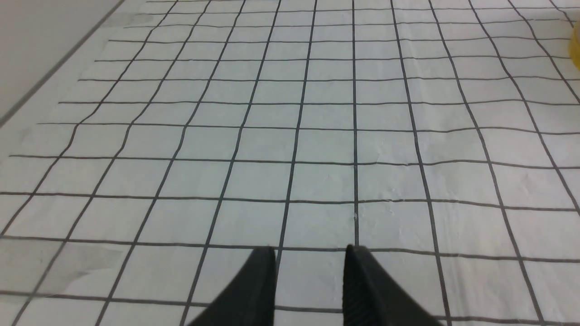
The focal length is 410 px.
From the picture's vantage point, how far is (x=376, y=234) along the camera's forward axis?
0.28 meters

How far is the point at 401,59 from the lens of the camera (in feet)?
1.45

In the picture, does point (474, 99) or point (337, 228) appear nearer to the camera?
point (337, 228)

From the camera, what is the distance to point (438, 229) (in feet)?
0.92

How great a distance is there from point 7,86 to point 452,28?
0.49 meters

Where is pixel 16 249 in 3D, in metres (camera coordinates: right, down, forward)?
(-0.197, 0.058, 0.293)

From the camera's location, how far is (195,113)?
1.303 ft

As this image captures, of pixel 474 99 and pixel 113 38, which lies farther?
pixel 113 38

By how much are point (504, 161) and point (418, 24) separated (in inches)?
9.69

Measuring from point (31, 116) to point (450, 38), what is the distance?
453 mm

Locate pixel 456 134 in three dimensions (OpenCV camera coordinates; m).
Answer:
(0.140, -0.029, 0.349)

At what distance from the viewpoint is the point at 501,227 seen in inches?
10.92

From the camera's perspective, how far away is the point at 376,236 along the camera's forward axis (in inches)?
11.07

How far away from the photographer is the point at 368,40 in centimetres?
48.0

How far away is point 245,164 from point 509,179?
205 millimetres

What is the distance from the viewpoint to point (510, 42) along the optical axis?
449 millimetres

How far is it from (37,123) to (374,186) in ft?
1.07

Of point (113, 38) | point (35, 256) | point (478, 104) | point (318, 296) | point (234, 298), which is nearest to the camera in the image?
point (234, 298)

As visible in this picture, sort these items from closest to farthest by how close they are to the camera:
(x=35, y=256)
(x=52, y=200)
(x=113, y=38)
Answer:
(x=35, y=256) → (x=52, y=200) → (x=113, y=38)

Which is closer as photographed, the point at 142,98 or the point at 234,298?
the point at 234,298

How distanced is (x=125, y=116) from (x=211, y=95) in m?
0.09

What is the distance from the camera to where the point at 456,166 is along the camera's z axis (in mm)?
322

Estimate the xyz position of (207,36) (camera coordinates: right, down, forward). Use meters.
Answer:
(-0.105, -0.163, 0.508)
